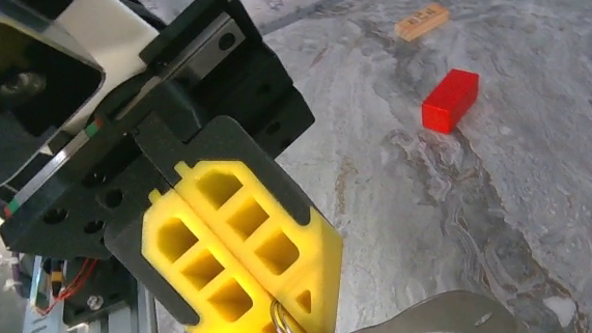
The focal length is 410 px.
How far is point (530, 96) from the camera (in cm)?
39.8
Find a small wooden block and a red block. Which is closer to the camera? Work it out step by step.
Small wooden block: pixel (431, 16), depth ≈ 50.2 cm
Red block: pixel (452, 98), depth ≈ 38.2 cm
Compare the depths: 38.2 < 50.2
Answer: red block
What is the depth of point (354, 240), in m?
0.352
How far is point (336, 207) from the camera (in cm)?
37.8
